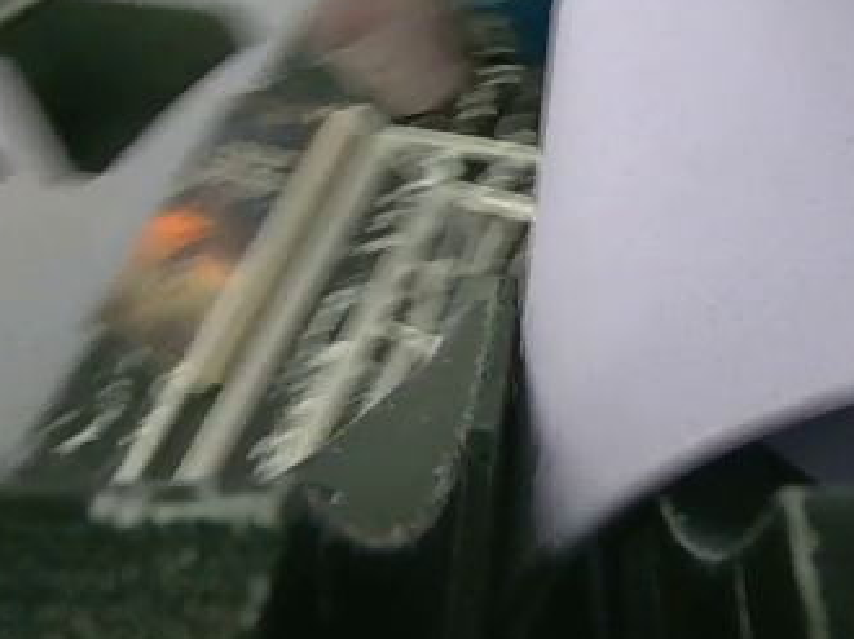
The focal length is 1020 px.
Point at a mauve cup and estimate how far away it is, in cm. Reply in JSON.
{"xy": [386, 27], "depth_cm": 63.9}
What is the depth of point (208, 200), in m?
0.735
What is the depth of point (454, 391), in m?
0.103
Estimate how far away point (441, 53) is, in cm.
67.5
